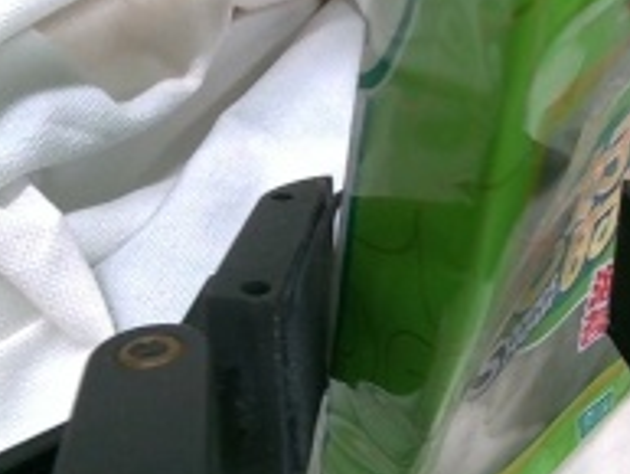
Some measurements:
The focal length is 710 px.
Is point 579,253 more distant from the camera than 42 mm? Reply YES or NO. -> YES
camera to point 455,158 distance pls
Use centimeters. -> 7.4 cm
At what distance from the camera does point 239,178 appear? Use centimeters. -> 17.1 cm
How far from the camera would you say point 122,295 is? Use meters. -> 0.147 m
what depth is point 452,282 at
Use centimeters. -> 8.0 cm
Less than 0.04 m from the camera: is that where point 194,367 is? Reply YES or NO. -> NO
